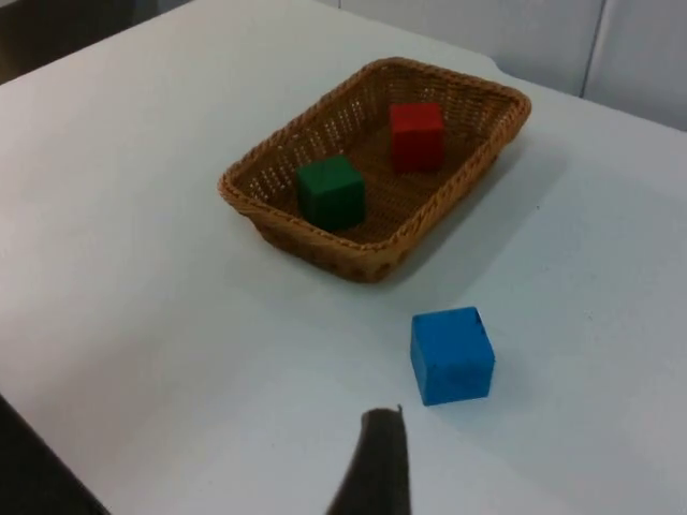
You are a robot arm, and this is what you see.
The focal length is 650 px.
- Which is closer to the camera if you compare point x=230, y=119 and point x=55, y=232?
- point x=55, y=232
- hey which is further back, point x=123, y=199 or point x=540, y=258
- point x=123, y=199
- What's the 3D distance point x=611, y=327 to point x=123, y=199?
- 0.486 metres
- How far away from the viewer does point x=611, y=327 sit?
- 0.527 metres
- distance from camera to point x=205, y=76?
- 0.866 metres
- Looking at this photo, what's the depth of point x=99, y=64?
- 0.905 metres
